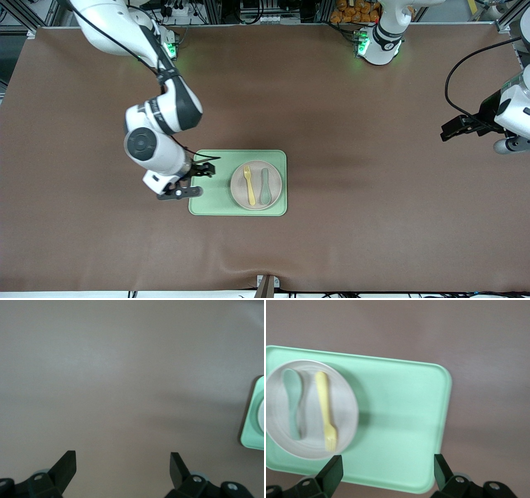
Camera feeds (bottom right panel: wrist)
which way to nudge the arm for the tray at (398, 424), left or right I'm going with right.
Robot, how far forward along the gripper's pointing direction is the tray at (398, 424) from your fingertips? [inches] 6.0 in or so.
